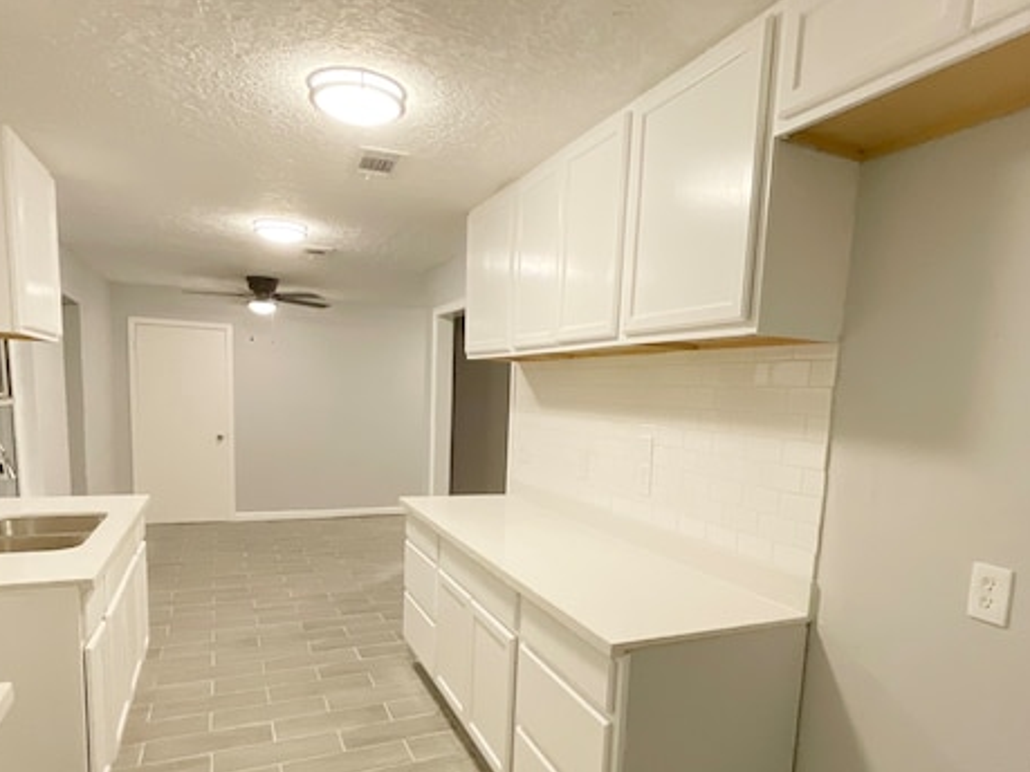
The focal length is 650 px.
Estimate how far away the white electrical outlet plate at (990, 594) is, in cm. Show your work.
Edges: (994, 564), (986, 624)
Actual span ≈ 12.7 cm
Apparent span = √((994 − 986)² + (624 − 564)²) = 61 px
Distance from the camera = focal length × actual span / apparent span = 650 × 12.7 / 61 = 135.3 cm
